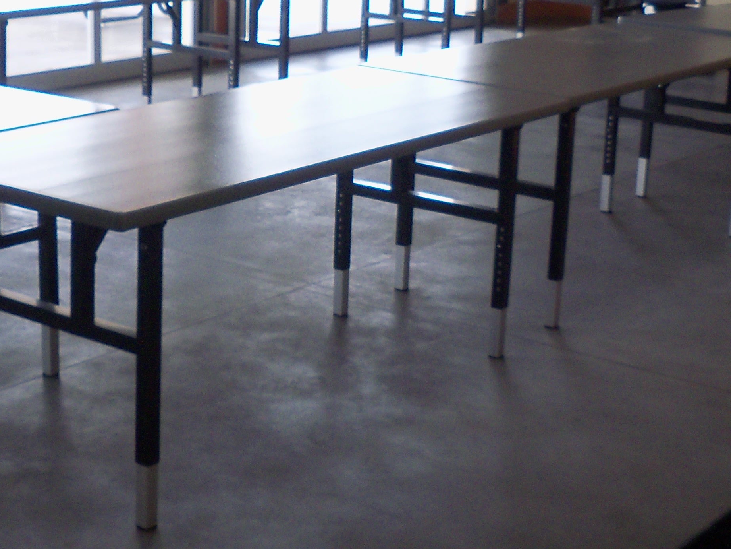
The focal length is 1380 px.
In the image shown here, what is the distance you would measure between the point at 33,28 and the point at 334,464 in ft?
18.0

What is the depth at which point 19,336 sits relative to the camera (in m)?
3.88

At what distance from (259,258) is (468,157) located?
1837 mm

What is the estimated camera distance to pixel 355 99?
3.60 meters

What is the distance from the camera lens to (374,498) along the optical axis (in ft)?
9.85

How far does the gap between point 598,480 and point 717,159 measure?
3.56 m

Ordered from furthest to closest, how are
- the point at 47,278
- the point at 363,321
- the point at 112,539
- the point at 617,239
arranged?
the point at 617,239, the point at 363,321, the point at 47,278, the point at 112,539

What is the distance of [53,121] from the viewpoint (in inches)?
125

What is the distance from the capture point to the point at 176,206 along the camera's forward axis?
100.0 inches

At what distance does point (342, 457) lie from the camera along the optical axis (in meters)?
3.19

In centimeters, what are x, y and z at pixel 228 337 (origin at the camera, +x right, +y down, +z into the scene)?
(-38, 18, 391)

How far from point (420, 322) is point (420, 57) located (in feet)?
2.73

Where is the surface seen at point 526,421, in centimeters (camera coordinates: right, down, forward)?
(40, 36, 341)

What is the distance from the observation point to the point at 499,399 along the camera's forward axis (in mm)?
3538

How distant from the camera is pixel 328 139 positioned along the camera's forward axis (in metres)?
3.12

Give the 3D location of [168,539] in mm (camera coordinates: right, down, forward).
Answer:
(-393, 525, 2804)

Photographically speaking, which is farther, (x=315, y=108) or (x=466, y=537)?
(x=315, y=108)

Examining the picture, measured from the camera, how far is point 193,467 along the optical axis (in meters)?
3.12

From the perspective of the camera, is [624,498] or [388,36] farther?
[388,36]

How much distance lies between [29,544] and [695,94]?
243 inches

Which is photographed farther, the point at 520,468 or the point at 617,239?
the point at 617,239

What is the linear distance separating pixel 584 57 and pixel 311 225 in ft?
4.00

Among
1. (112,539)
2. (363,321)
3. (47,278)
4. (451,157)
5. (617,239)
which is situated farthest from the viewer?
(451,157)
